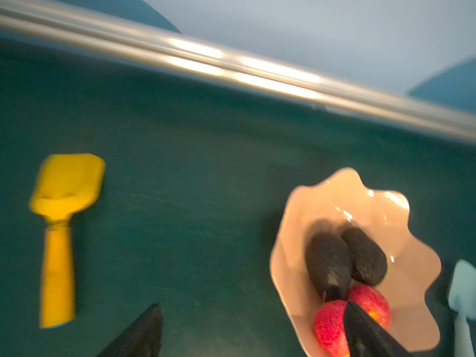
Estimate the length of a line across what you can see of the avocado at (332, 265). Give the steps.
Real size ≈ 5.6 cm
Opposite edges: (307, 269), (351, 263)
Size in pixels = sqrt((351 - 307)^2 + (269 - 263)^2) = 44 px
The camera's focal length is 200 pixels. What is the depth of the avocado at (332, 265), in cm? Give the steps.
Distance from the camera = focal length * real size / size in pixels = 200 * 5.6 / 44 = 25.5 cm
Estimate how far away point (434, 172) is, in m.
0.411
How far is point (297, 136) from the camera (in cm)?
36.2
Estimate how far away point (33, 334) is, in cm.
21.5
